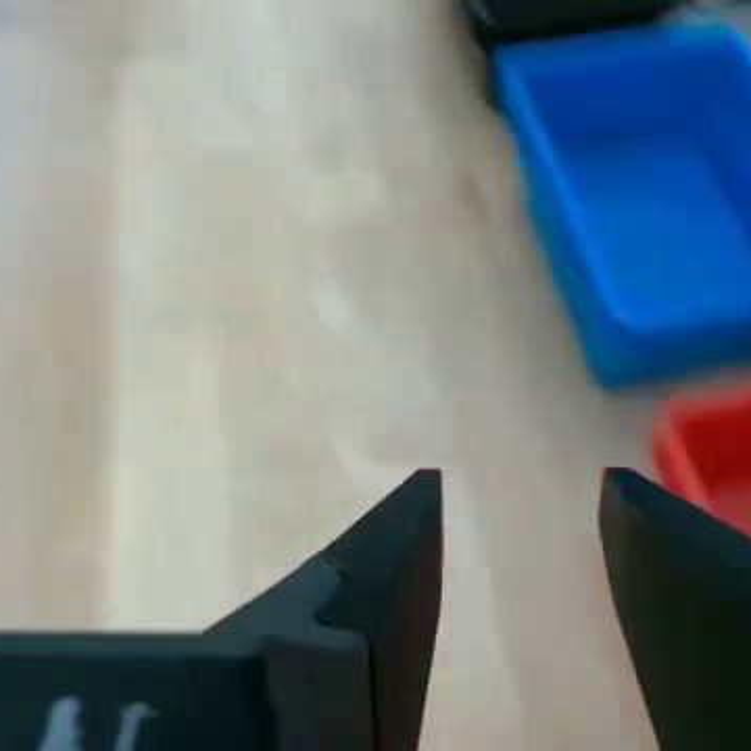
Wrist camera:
| end effector centering move for the blue basket at (710, 228) | 11cm right / 1cm up. |
| fingertip plane to the blue basket at (710, 228) | 24cm. |
